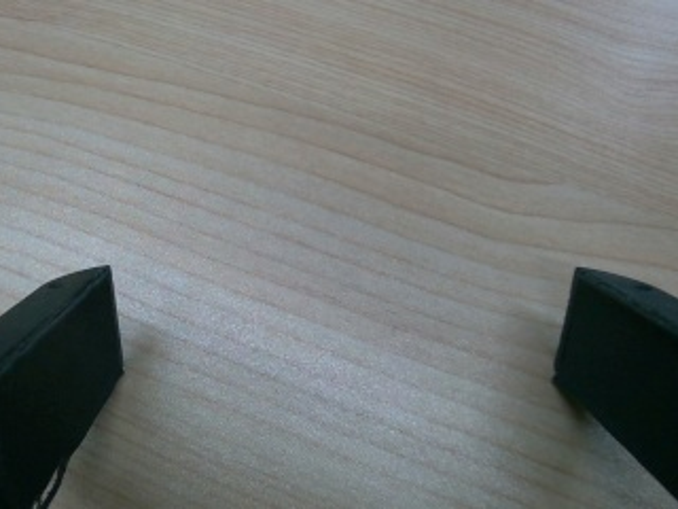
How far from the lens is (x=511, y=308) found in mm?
107

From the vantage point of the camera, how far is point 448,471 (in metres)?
0.091

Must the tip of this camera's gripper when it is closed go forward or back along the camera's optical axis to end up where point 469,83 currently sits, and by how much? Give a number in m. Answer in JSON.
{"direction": "forward", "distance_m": 0.025}

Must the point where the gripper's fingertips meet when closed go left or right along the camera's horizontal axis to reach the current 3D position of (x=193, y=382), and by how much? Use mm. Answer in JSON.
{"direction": "left", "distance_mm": 28}

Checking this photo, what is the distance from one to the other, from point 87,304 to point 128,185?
0.173 feet

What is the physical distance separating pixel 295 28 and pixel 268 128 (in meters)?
0.042

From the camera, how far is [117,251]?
0.106 m

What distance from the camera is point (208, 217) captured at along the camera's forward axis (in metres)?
0.112

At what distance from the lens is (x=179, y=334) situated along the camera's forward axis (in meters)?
0.098

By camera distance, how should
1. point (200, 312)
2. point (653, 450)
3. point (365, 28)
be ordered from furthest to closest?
point (365, 28), point (200, 312), point (653, 450)

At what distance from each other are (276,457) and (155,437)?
24 millimetres

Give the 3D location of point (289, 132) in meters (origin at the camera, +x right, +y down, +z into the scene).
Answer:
(-0.014, -0.033, 0.125)

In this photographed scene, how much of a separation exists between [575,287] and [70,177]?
0.117 m

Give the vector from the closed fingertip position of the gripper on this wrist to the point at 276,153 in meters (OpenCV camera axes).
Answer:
(-0.015, -0.033, 0.009)

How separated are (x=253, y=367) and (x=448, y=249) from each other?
5.3 cm

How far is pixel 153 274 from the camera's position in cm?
10.4

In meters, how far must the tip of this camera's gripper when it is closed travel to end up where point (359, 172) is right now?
0.030

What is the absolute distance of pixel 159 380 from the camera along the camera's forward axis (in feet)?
0.307

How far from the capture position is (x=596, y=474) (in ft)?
0.309

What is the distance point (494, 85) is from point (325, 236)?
0.233 ft

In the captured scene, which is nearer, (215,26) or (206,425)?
(206,425)

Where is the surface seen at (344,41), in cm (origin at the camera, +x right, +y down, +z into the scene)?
(0.1, -6.6, 14.3)

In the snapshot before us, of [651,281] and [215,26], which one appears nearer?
[651,281]

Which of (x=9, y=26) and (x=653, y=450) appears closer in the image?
(x=653, y=450)

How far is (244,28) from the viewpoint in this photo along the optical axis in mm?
143

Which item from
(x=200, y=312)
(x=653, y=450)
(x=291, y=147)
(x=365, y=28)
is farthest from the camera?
(x=365, y=28)

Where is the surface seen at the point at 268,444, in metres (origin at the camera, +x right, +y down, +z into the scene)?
(-0.014, 0.038, 0.090)
